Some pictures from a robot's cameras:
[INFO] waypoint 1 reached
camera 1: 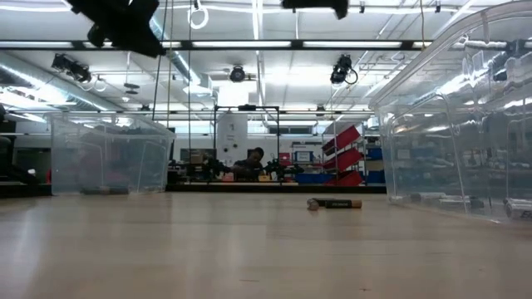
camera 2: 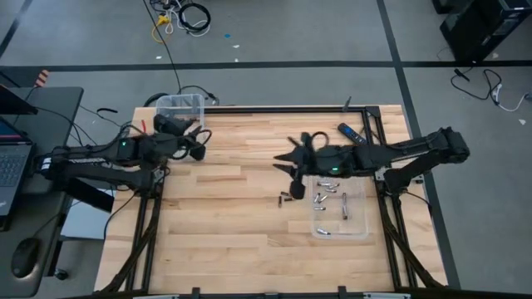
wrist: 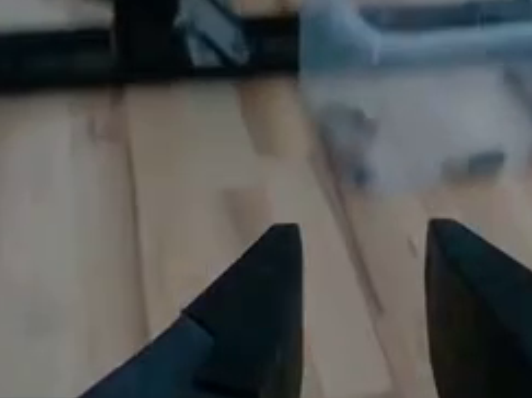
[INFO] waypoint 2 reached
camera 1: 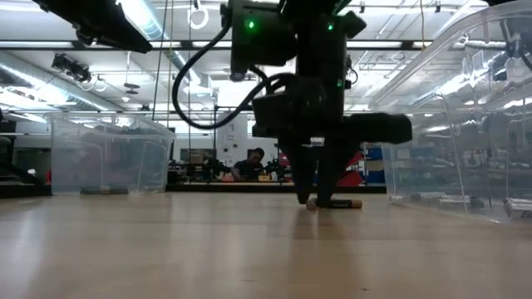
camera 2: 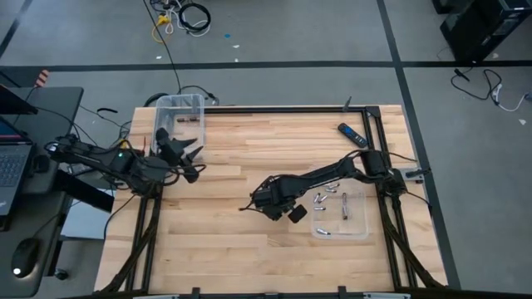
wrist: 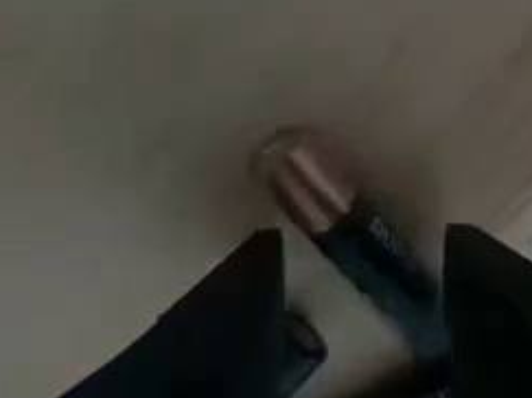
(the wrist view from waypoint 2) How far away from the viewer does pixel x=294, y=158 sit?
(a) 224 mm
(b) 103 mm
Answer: (b)
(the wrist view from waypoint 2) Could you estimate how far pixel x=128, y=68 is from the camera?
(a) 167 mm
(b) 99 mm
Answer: (b)
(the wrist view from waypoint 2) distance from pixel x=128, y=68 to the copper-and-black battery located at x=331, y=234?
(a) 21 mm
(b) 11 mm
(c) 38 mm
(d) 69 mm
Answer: (c)
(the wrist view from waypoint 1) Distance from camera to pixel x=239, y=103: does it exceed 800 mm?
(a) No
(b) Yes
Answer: (a)
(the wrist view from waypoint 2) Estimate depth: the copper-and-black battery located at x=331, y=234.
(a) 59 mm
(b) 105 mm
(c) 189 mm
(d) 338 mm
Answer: (b)
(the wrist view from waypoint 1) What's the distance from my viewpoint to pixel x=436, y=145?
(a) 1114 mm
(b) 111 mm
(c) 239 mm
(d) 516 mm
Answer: (d)
